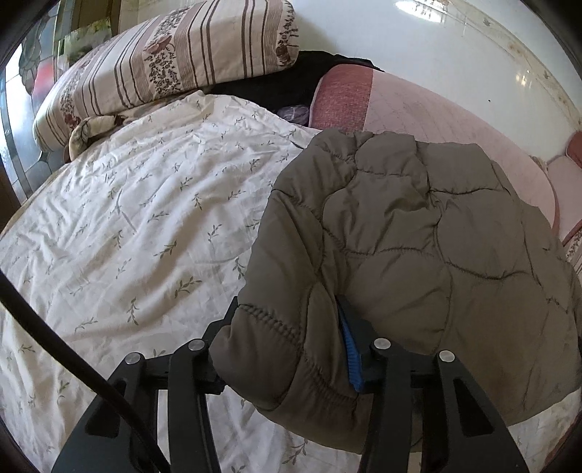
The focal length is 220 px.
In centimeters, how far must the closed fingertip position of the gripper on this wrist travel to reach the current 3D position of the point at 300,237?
4.0

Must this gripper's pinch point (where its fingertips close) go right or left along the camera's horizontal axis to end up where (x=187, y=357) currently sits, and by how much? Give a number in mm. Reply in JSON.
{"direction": "left", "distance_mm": 36}

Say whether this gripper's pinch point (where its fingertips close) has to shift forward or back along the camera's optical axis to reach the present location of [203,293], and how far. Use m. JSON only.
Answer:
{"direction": "forward", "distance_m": 0.049}

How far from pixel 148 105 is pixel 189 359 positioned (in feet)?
1.679

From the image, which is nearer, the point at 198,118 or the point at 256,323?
the point at 256,323

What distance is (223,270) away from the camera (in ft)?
0.652

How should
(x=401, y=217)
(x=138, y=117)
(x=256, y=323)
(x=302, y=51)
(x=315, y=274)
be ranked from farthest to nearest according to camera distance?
(x=302, y=51)
(x=138, y=117)
(x=401, y=217)
(x=315, y=274)
(x=256, y=323)

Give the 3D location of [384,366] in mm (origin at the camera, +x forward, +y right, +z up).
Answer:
(63, 32, -42)

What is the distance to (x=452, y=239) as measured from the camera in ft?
0.453

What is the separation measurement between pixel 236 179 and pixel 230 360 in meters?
0.256

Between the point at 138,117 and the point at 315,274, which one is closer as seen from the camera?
the point at 315,274

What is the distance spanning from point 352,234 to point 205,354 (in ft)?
0.378

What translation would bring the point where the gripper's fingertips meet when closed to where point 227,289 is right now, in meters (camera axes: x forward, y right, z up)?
(0.057, -0.053, -0.005)

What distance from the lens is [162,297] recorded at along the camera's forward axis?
165 mm

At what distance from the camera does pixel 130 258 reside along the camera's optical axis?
0.181 meters

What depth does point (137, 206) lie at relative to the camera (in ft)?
0.763

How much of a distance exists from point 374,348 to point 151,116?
48.9cm

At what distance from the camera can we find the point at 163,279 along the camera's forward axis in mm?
175

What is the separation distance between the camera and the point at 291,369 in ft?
0.287

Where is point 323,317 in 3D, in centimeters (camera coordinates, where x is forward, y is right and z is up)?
(10.6, 1.7, -3.6)

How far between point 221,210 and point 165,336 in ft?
0.498

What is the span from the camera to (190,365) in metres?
0.062

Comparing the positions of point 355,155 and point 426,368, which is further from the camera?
point 355,155

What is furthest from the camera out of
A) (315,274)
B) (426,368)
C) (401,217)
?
(401,217)

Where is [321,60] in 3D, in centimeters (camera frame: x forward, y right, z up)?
(40.2, 7.6, 44.0)

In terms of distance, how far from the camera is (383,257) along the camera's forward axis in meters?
0.135

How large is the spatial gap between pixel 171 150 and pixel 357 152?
29.0cm
